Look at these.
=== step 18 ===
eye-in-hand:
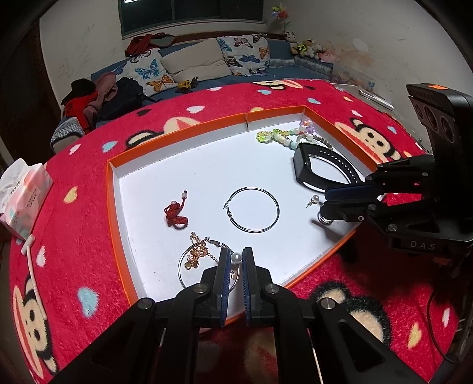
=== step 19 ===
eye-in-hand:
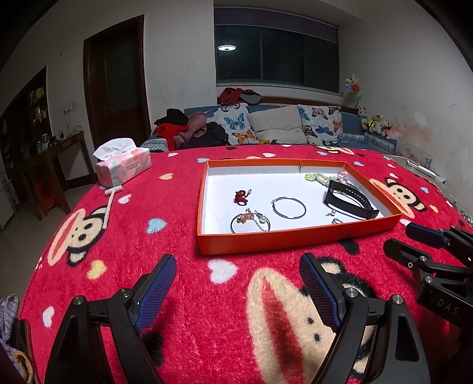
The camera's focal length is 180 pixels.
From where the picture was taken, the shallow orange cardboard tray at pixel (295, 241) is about 188 mm away.
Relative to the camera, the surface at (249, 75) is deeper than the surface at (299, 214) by 1884 mm.
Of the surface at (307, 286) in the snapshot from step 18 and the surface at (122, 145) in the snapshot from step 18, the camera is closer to the surface at (307, 286) in the snapshot from step 18.
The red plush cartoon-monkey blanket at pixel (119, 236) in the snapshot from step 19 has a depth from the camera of 214 mm.
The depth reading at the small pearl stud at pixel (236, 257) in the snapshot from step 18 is 142 mm.
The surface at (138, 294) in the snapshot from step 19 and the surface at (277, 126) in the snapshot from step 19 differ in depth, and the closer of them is the surface at (138, 294) in the snapshot from step 19.
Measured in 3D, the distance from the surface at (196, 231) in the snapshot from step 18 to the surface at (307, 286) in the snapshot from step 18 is 107 mm.
